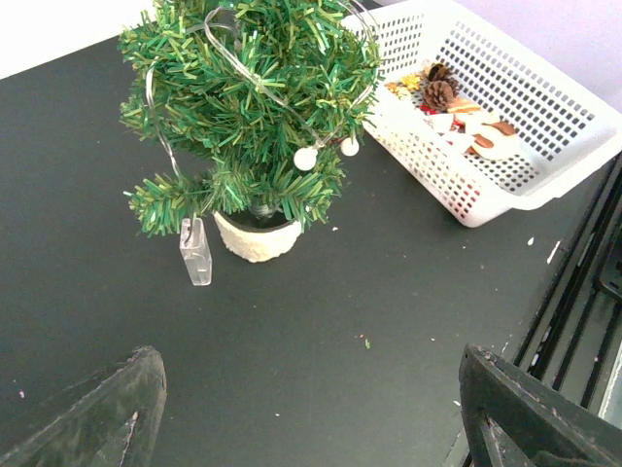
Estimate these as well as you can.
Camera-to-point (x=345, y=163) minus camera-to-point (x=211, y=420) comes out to 18.3 cm.
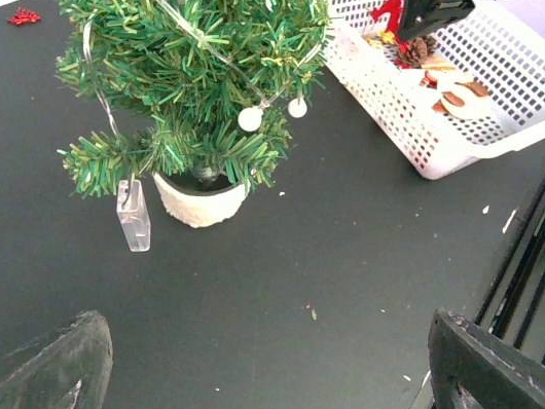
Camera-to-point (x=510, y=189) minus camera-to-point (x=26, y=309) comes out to 17.2 cm.
